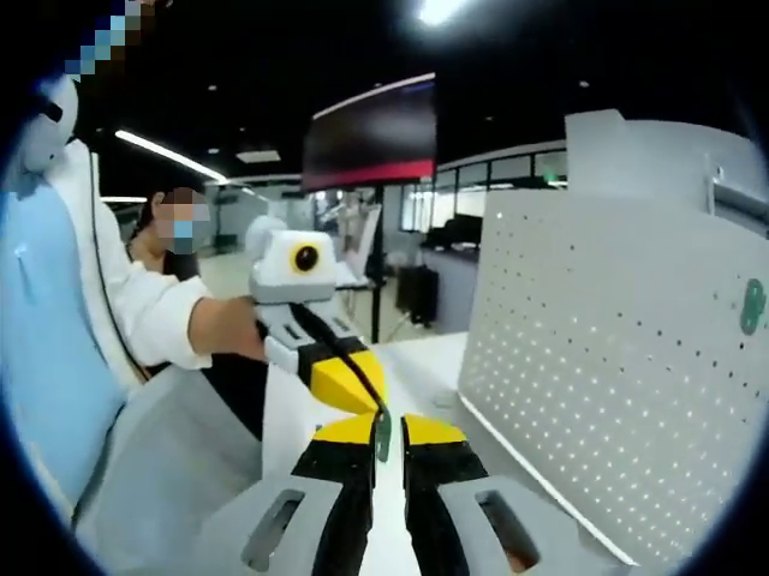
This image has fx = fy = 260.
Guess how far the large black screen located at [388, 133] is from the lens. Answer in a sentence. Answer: The camera sees the large black screen located at [388, 133] at a depth of 0.636 m.
